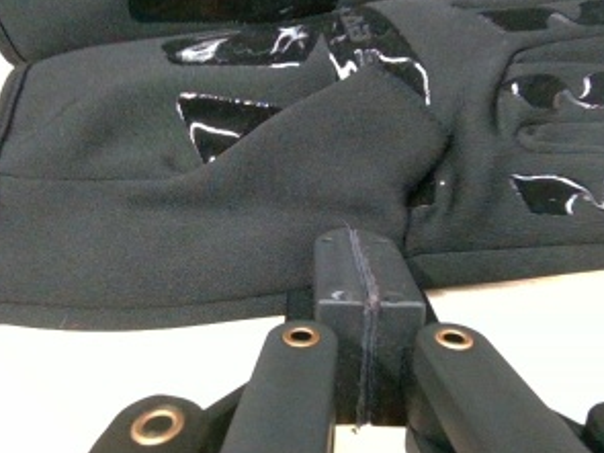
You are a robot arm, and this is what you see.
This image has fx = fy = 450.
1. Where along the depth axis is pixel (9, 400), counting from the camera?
It's about 4.8 inches away.
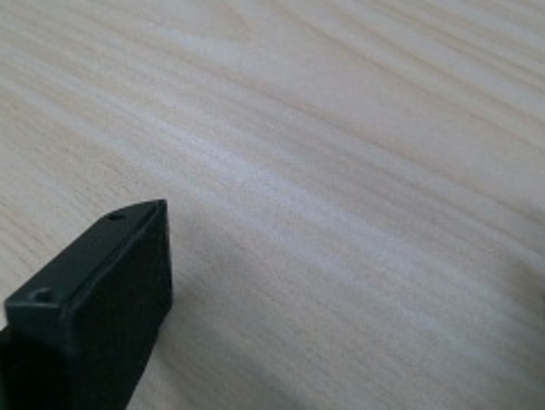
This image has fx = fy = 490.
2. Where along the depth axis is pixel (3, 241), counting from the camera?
It's about 4.5 inches away.
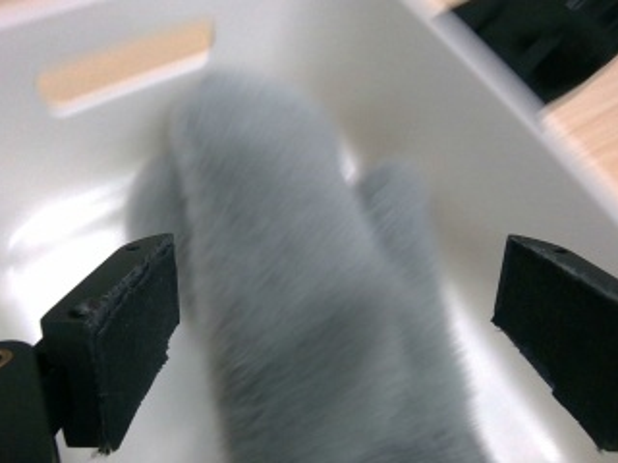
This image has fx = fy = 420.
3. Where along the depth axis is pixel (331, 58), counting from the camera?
It's about 7.7 inches away.
